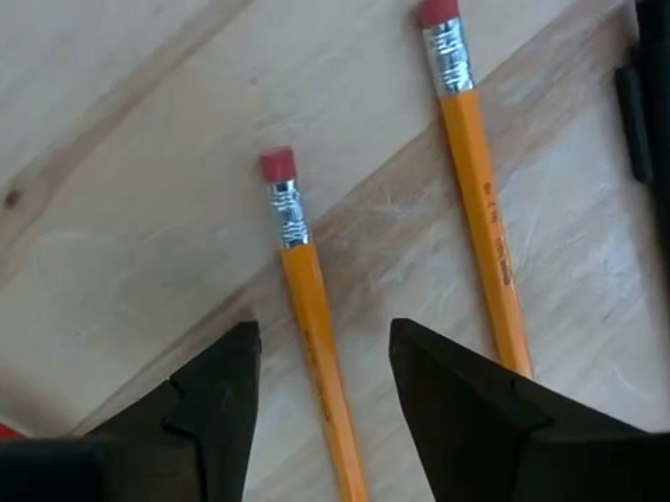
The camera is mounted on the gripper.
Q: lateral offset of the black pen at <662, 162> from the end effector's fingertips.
right: 6.5 centimeters

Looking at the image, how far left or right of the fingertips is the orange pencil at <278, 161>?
left: 1.0 centimeters

